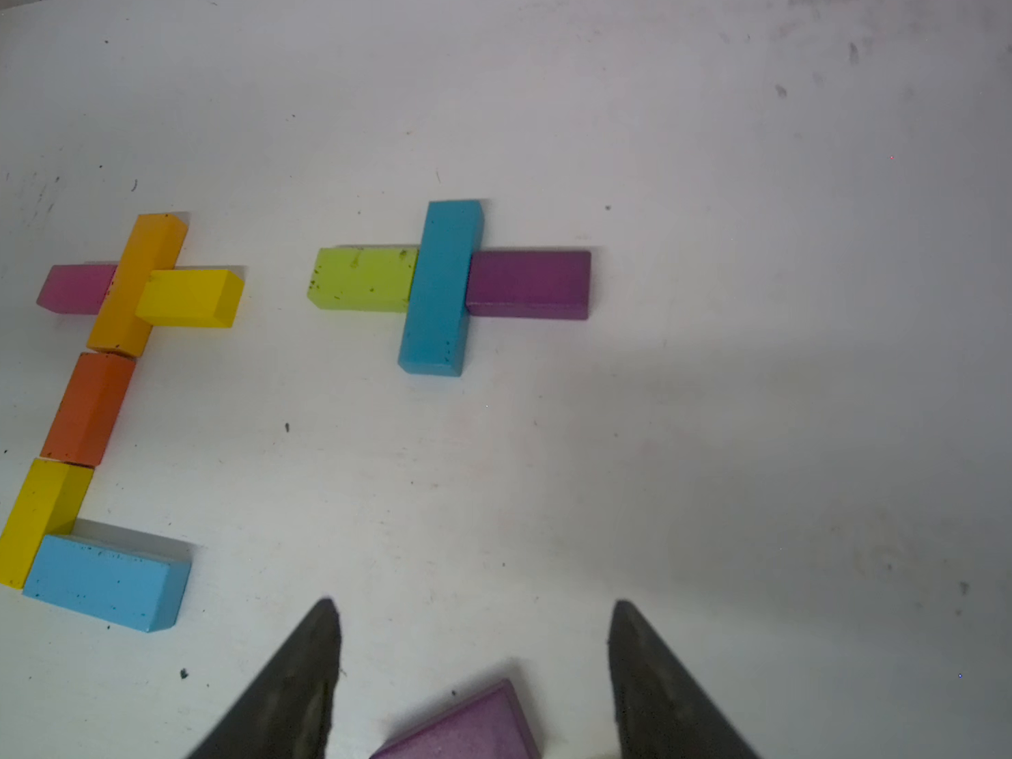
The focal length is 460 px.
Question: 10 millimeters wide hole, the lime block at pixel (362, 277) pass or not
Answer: no

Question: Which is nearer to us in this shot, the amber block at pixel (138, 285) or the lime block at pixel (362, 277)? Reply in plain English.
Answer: Between the amber block at pixel (138, 285) and the lime block at pixel (362, 277), the lens is nearest to the lime block.

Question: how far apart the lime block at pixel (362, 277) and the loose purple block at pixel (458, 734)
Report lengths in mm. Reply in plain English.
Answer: The loose purple block at pixel (458, 734) lies at a distance from the lime block at pixel (362, 277) of about 195 millimeters.

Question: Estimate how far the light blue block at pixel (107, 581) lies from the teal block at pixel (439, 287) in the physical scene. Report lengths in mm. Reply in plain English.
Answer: Straight-line distance, the teal block at pixel (439, 287) to the light blue block at pixel (107, 581): 213 millimeters.

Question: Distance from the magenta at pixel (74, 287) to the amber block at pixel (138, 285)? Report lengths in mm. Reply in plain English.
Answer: As the crow flies, the amber block at pixel (138, 285) to the magenta at pixel (74, 287) is 56 millimeters.

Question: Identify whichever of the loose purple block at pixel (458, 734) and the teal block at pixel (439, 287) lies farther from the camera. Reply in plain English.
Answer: In terms of distance to the camera, between the loose purple block at pixel (458, 734) and the teal block at pixel (439, 287) the larger belongs to the teal block.

